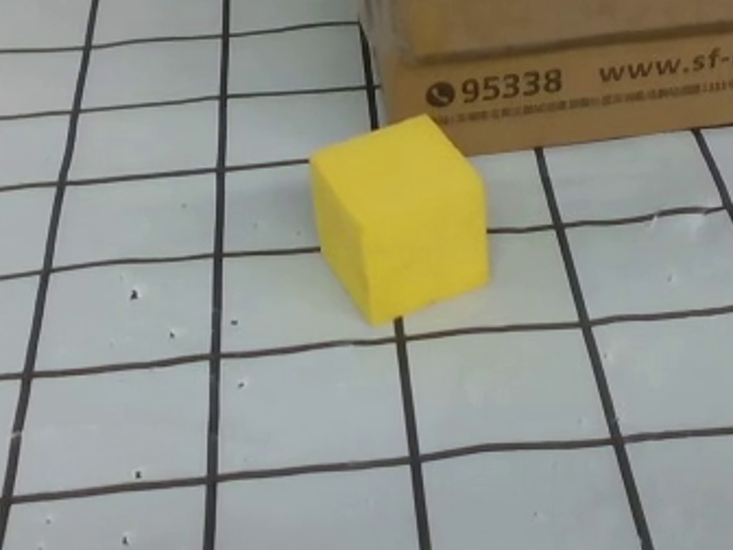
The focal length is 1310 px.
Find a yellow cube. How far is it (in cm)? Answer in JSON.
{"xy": [398, 197], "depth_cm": 33.7}
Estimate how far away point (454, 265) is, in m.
0.35
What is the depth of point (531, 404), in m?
0.33
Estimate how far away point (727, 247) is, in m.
0.37
